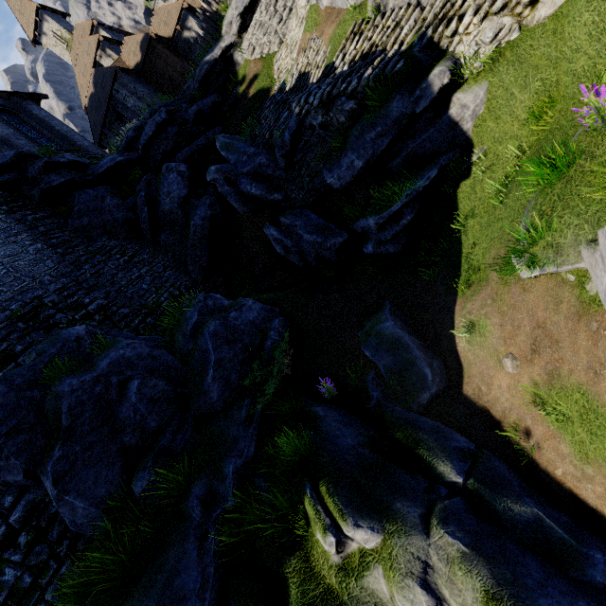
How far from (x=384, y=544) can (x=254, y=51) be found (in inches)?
997

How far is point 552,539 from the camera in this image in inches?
165

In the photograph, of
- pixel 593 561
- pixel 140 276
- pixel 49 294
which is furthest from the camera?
pixel 140 276

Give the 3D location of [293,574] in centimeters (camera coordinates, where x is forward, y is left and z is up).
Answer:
(482, 16, -432)

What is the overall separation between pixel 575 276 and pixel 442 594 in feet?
15.5

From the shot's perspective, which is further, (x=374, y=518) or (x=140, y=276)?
(x=140, y=276)

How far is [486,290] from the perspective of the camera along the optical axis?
6.31 meters

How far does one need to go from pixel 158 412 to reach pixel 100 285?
8.67m

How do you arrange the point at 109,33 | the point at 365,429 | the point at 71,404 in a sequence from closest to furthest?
1. the point at 365,429
2. the point at 71,404
3. the point at 109,33

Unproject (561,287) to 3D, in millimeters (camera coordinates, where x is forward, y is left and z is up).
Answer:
(4445, -3799, 229)

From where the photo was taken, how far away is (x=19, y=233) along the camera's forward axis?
13453 mm

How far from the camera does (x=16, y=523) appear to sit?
7387 mm

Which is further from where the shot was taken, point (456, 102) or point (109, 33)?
point (109, 33)

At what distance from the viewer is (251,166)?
43.8 ft

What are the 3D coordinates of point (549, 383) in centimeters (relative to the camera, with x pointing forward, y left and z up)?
(486, -395, -130)

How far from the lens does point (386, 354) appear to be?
25.2 ft

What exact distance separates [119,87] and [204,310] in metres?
24.7

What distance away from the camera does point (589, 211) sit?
4195 mm

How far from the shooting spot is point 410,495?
498 centimetres

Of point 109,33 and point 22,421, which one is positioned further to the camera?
point 109,33

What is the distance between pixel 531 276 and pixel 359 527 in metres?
4.76

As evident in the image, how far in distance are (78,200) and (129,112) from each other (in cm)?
1474

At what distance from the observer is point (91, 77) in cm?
2581
